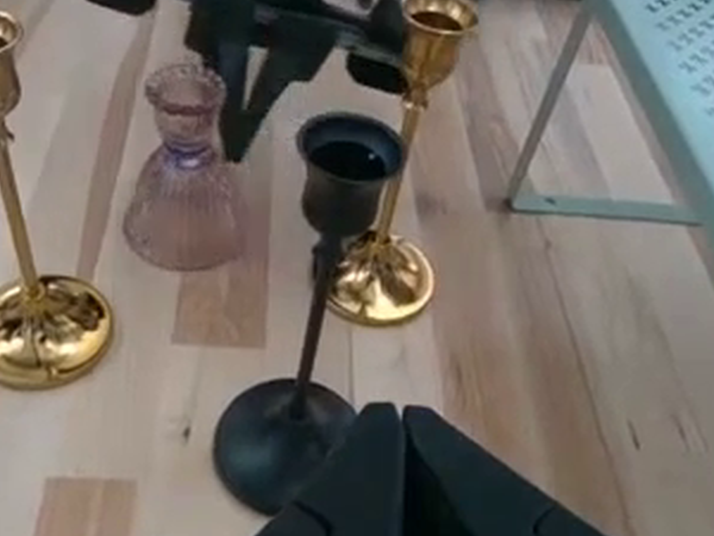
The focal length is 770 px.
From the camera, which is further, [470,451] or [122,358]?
[122,358]

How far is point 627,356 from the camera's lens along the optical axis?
1.365 ft

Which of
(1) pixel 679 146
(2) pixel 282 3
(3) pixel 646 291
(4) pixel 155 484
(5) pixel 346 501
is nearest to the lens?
(5) pixel 346 501

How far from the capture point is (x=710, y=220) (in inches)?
10.43

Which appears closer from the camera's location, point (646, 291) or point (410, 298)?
point (410, 298)

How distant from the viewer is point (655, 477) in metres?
0.366

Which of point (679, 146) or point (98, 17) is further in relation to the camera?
point (98, 17)

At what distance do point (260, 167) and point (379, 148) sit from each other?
0.836ft

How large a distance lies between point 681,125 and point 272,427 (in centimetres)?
20.3

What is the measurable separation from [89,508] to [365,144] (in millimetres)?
194

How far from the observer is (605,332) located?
0.426m

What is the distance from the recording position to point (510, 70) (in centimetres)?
60.4

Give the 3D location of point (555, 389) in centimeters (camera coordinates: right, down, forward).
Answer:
(10.0, 6.2, 39.3)

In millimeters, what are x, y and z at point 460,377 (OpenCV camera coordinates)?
(52, 55, 390)

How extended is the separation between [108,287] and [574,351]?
0.247 metres

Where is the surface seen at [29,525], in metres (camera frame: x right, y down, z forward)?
(-0.133, 0.104, 0.303)

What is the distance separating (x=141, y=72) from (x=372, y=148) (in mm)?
348

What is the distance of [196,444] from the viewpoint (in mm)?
340

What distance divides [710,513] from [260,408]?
0.213 metres

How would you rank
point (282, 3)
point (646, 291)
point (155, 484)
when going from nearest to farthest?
point (155, 484), point (282, 3), point (646, 291)

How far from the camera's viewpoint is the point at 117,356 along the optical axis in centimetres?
36.7

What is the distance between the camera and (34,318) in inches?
13.98

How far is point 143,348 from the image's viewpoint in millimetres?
372
